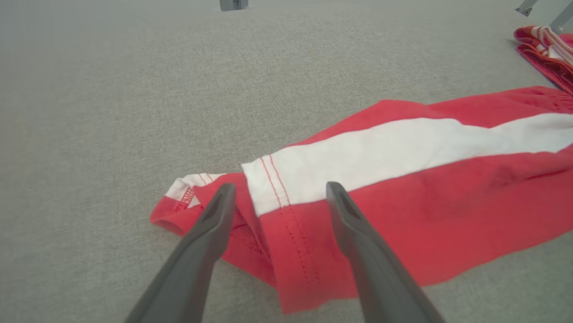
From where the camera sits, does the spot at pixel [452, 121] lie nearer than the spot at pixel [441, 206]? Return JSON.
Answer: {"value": false}
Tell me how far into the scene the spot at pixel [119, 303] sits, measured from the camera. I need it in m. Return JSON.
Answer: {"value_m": 0.119}
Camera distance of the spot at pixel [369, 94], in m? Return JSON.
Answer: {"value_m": 0.220}
